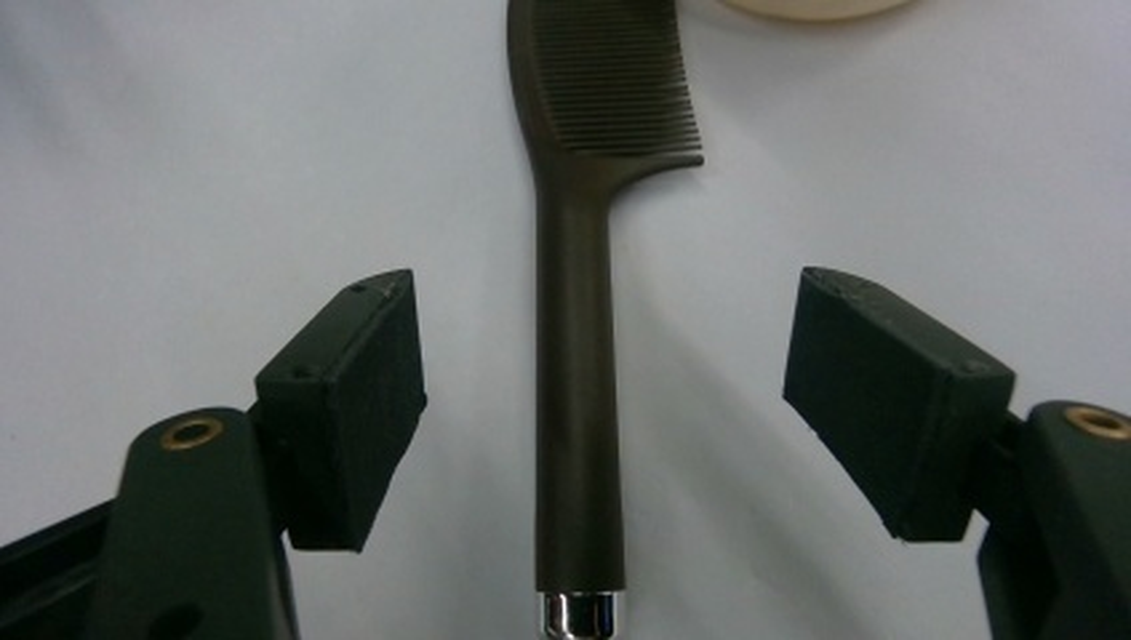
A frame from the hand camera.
(1) How far should the jaws open to grab the handle, in m?
Solution: The real-world width of the handle is close to 0.017 m.
(2) Figure out the length of the handle. Report lengths in m.
Solution: The longest visible dimension of the handle is 0.094 m.
